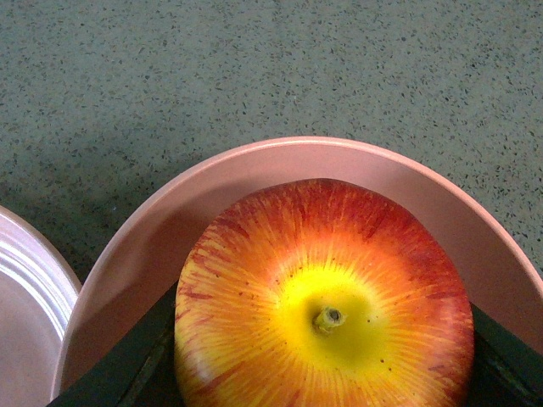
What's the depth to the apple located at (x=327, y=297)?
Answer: Close to 7.1 centimeters.
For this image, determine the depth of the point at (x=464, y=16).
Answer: Maybe 23.0 centimeters.
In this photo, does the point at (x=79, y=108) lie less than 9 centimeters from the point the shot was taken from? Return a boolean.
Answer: False
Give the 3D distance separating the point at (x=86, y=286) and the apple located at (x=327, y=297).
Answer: Around 6.4 centimeters.
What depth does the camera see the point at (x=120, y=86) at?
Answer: 18.8 centimeters from the camera.
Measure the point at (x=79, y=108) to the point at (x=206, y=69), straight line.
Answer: That's roughly 7.3 centimeters.
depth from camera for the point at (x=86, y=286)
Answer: Somewhere near 9.0 centimeters.
